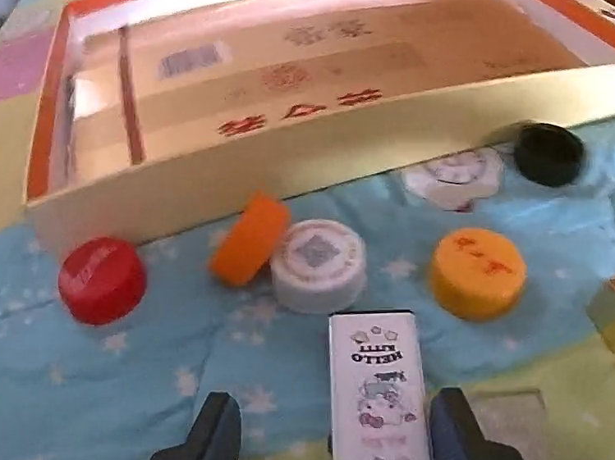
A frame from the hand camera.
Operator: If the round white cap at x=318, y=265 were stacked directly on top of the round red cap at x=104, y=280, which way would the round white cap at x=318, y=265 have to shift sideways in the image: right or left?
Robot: left
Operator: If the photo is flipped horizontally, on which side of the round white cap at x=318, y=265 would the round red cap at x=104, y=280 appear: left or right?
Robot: right
